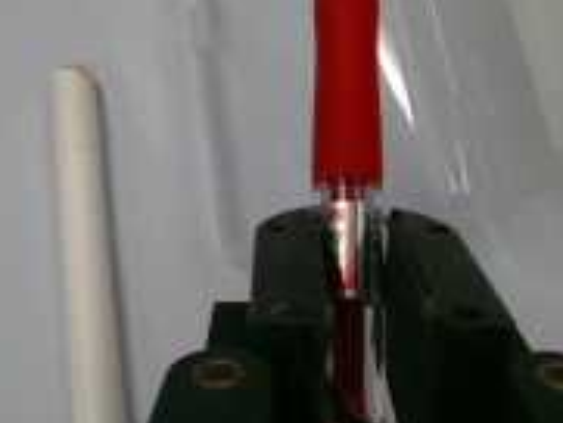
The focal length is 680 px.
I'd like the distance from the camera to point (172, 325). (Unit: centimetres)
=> Somewhere near 18.5 cm.
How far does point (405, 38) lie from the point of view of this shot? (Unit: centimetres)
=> Roughly 21.8 cm.
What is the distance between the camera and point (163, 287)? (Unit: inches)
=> Depth: 7.4 in.
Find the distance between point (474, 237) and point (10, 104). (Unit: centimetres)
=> About 14.4 cm apart.
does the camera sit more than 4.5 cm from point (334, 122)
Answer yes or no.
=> Yes.
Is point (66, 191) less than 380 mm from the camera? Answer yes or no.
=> Yes.
